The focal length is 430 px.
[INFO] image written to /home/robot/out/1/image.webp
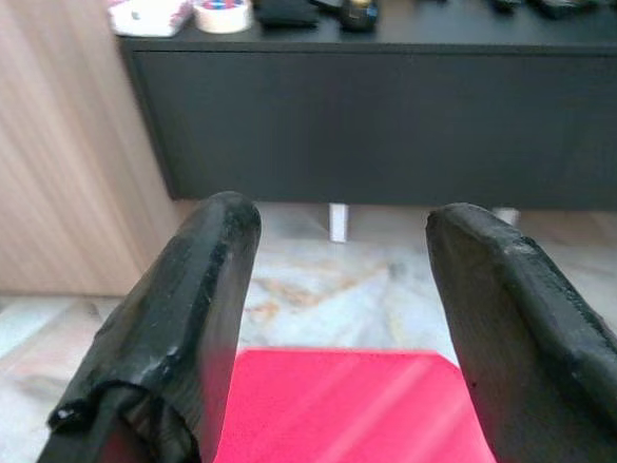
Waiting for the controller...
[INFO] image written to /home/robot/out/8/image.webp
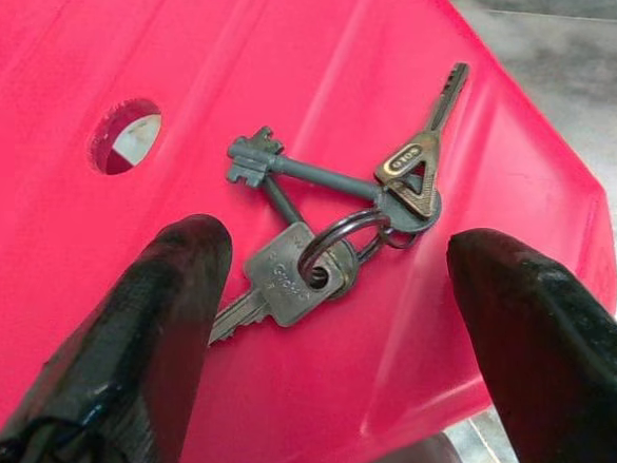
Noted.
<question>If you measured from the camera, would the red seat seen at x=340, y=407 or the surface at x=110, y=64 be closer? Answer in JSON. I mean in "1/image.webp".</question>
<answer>{"value": "red seat seen at x=340, y=407"}</answer>
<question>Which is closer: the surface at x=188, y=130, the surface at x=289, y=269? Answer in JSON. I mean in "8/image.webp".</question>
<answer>{"value": "surface at x=289, y=269"}</answer>
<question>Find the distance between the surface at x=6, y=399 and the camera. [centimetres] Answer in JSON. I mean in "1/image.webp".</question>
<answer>{"value_cm": 85.2}</answer>
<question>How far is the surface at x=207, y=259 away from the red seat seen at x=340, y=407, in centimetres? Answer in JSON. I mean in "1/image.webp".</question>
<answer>{"value_cm": 35.3}</answer>
